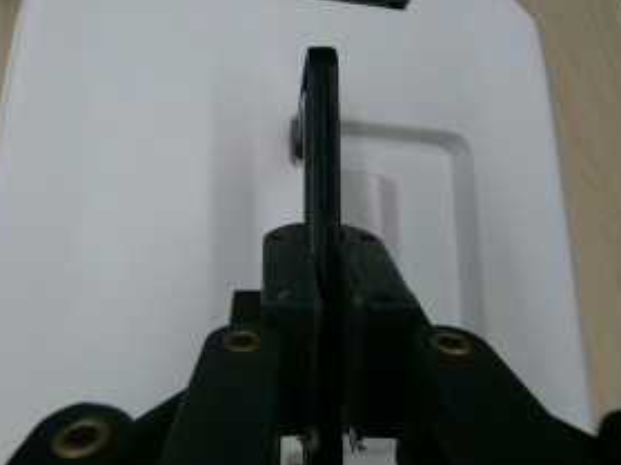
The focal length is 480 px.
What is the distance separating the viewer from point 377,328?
0.074m

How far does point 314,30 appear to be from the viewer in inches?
6.11

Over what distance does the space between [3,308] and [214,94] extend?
7.8cm

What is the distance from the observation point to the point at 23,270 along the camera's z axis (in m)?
0.101

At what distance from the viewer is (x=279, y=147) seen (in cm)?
13.7

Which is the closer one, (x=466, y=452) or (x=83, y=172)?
(x=466, y=452)

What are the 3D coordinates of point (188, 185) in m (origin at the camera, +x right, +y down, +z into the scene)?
(-0.032, -0.012, 0.124)

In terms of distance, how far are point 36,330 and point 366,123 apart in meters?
0.106

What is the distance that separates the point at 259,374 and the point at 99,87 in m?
0.099

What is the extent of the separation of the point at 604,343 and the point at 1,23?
541 millimetres

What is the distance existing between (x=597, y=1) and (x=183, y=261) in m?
0.551

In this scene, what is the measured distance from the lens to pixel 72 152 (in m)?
0.117

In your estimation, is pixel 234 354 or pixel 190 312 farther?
pixel 190 312

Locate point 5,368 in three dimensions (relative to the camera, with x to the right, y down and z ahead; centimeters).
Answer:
(-6.2, 2.8, 9.3)

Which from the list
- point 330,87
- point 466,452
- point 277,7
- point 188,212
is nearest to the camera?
point 466,452

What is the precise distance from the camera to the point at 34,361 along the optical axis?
0.309ft

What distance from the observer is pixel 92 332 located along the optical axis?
100 millimetres

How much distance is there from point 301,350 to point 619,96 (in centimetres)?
50.7

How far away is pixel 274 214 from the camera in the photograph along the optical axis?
129mm

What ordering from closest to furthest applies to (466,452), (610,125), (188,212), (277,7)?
(466,452), (188,212), (277,7), (610,125)

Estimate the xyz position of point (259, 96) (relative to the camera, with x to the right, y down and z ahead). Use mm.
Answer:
(-15, -40, 141)

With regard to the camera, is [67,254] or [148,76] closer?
[67,254]

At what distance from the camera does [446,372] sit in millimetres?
65
